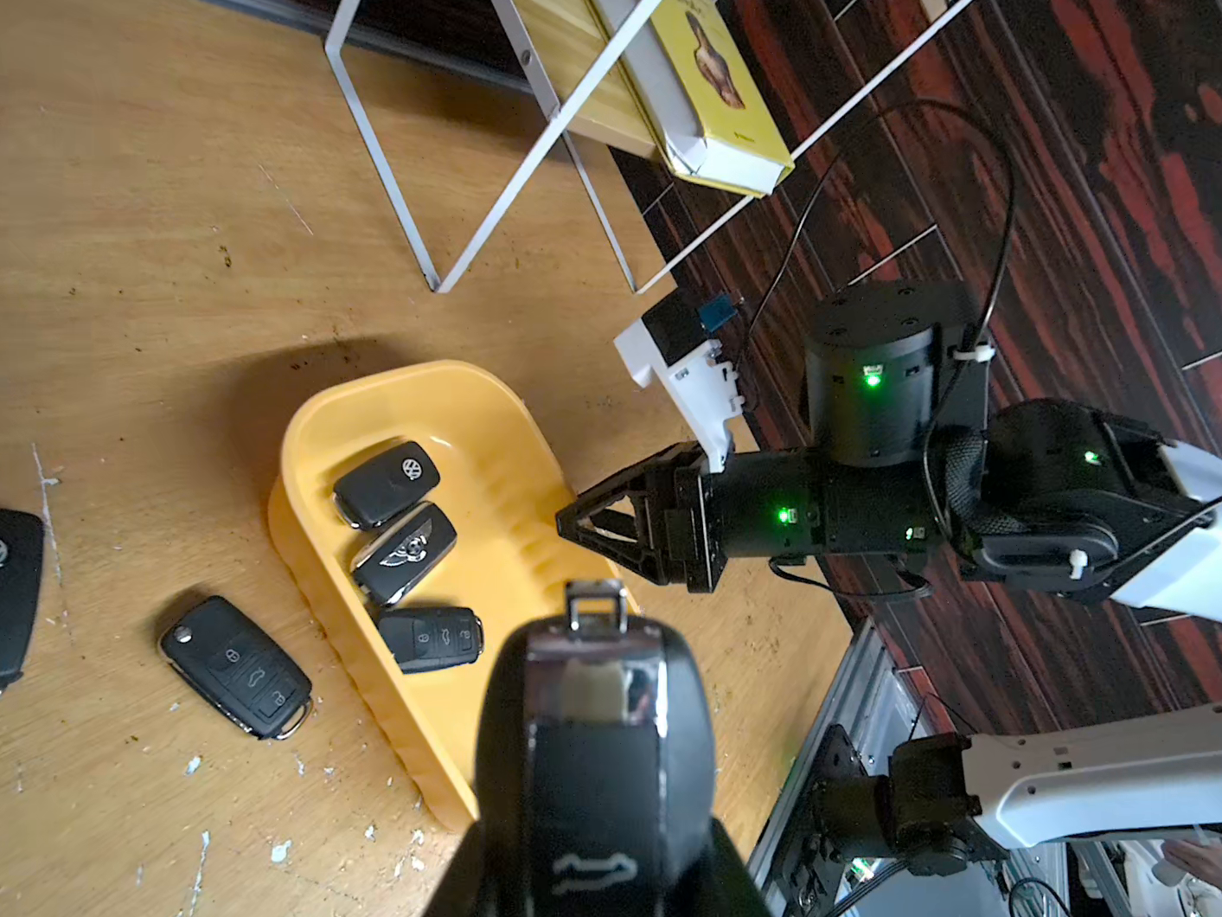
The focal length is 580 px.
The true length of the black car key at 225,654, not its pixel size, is 0.069 m.
